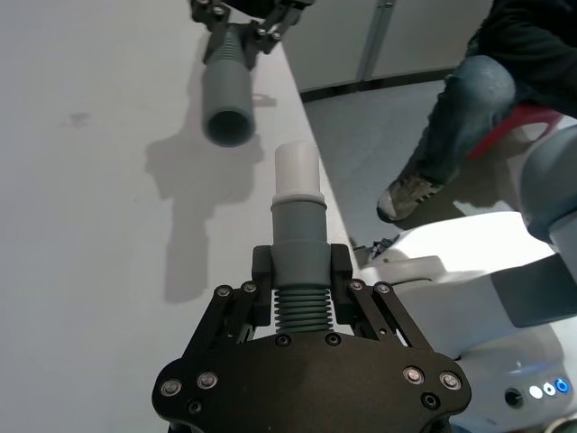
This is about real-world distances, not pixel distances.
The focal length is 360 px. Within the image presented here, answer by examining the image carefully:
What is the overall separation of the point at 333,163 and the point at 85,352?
110.8cm

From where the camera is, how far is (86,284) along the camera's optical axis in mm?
257

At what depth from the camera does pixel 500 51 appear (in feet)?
2.627

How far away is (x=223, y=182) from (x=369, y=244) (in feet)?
3.021

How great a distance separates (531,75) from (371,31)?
1.733ft

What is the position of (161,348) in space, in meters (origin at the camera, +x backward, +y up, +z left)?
(-0.242, -0.090, 0.086)

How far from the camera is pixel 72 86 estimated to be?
1.055 feet

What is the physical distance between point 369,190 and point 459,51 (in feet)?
2.154

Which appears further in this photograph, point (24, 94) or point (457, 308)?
point (457, 308)

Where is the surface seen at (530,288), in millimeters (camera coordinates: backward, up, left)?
(-613, -124, -423)

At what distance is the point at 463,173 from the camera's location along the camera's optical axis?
1.299m

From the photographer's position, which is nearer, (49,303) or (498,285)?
(49,303)

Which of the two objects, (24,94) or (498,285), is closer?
(24,94)

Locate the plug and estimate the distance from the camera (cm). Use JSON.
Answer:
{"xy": [297, 168], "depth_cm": 17.7}

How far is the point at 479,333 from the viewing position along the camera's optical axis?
2.153 ft

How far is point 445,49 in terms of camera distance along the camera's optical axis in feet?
4.277

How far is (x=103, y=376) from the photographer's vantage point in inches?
9.10

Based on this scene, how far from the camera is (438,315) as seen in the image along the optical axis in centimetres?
65.9
